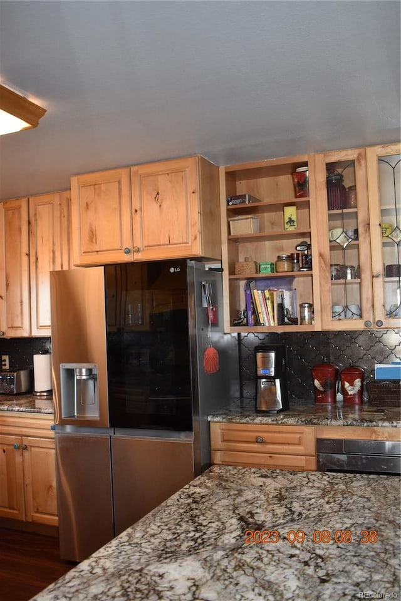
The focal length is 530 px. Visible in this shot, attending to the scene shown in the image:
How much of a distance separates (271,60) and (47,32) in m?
0.81

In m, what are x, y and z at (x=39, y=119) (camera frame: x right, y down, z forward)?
(-0.75, -0.84, 2.46)

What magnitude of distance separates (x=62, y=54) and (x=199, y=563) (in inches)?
67.2

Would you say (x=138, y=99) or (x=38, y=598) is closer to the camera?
(x=38, y=598)

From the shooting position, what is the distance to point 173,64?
1985 mm

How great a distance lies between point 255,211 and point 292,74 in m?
1.45

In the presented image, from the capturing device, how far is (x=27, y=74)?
6.64ft

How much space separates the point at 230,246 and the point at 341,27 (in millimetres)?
1761

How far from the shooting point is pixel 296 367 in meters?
3.51

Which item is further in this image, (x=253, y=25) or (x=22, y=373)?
(x=22, y=373)

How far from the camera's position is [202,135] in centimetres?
277

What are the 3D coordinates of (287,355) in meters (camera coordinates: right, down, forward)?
(0.58, 0.37, 3.54)

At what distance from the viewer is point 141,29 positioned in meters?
1.73

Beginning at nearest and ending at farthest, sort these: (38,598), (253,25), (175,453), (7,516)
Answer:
(38,598)
(253,25)
(175,453)
(7,516)

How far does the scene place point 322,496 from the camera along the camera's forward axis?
1549 mm

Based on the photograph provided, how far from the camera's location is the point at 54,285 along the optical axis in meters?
3.35

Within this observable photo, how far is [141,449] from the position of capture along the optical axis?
10.0ft

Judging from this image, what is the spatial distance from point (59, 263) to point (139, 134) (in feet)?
4.90

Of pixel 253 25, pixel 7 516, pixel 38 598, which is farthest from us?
pixel 7 516

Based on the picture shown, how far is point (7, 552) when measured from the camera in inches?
135

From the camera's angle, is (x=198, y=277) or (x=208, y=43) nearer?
(x=208, y=43)

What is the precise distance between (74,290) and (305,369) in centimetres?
158

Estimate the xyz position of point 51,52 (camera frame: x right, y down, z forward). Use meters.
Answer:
(-0.53, -0.88, 1.86)
